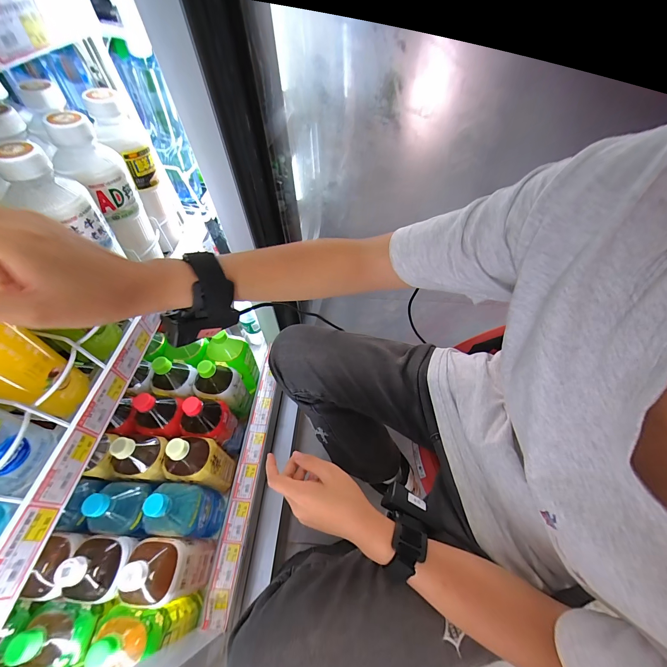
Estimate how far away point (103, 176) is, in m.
0.331
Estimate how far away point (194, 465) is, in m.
0.523
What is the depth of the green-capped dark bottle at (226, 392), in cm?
65.2
